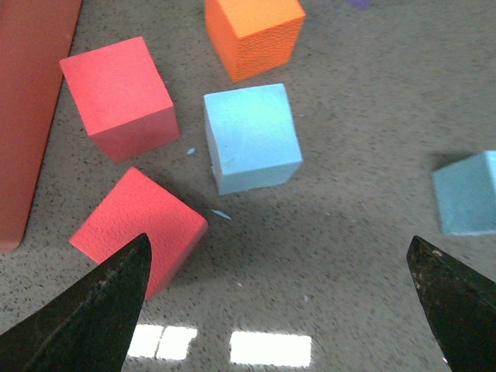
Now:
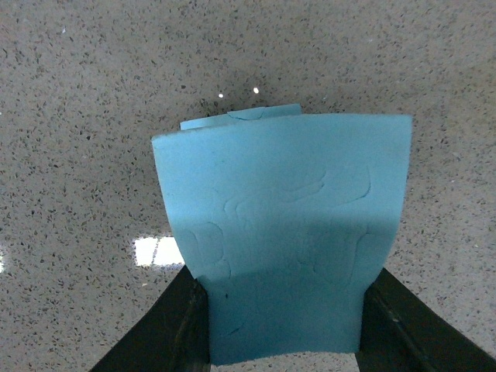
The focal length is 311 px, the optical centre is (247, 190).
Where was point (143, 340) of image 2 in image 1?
on the gripper
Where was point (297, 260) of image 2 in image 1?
out of view
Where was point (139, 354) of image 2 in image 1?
on the gripper
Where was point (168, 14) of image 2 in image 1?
[413, 96]
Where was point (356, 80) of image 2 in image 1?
out of view
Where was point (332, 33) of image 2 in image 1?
out of view
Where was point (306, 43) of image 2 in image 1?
out of view
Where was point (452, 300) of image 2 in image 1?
out of view
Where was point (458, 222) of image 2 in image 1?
out of view
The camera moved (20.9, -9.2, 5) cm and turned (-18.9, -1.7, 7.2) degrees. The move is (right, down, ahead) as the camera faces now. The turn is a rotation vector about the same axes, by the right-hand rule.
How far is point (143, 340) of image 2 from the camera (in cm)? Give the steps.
Same point in image 1: it moves with the camera, so can't triangulate
Depth ~ 6.1 cm
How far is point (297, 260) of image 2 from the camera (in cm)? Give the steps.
Same point in image 1: out of view, so can't triangulate
Depth ~ 7.3 cm
